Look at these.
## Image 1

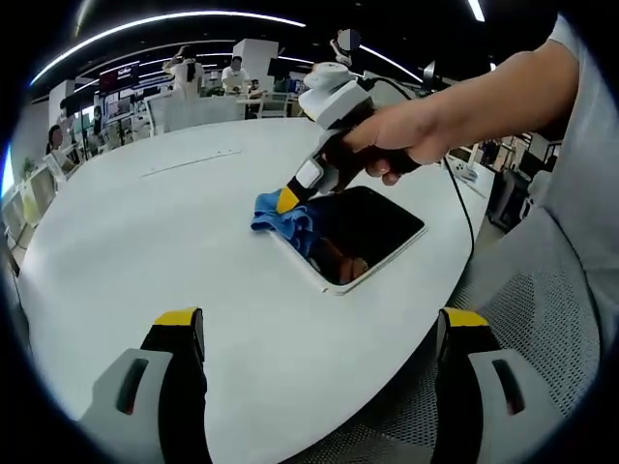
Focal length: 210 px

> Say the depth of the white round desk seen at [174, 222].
11.2 inches
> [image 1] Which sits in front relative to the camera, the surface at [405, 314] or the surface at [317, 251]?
the surface at [405, 314]
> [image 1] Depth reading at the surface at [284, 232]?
10.3 inches
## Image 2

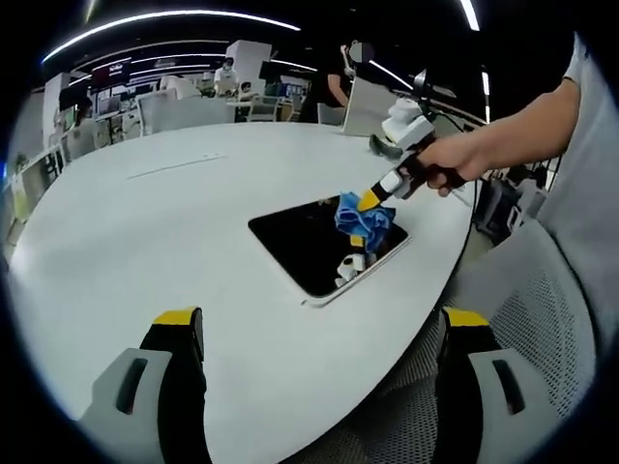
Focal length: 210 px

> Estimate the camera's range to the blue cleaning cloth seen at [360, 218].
13.0 inches
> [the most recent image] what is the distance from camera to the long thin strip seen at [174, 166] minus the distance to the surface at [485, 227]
-68.7 inches
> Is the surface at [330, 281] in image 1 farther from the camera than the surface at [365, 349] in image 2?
yes
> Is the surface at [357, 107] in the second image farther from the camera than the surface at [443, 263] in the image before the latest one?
yes
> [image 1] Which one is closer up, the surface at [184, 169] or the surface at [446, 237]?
the surface at [446, 237]
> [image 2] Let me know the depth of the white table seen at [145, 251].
8.8 inches
